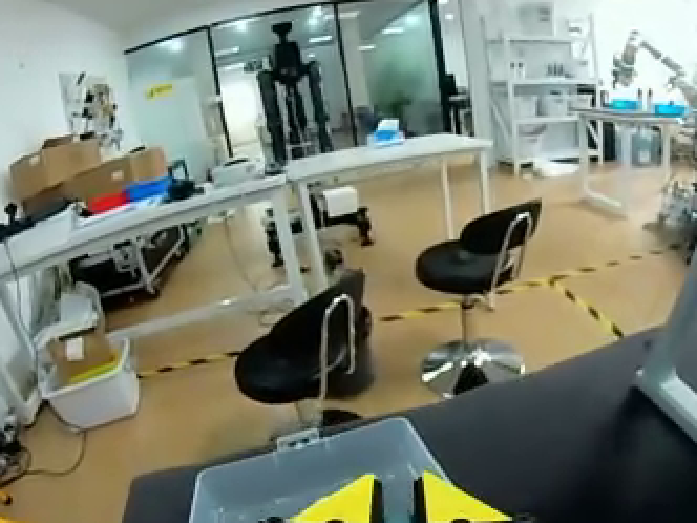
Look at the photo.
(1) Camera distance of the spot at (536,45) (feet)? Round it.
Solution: ~13 feet
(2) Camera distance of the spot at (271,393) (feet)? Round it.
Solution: ~3 feet
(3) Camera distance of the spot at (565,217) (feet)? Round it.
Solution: ~9 feet
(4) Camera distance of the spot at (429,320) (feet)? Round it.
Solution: ~6 feet
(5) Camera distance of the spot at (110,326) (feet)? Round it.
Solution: ~8 feet
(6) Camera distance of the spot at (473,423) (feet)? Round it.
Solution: ~1 foot
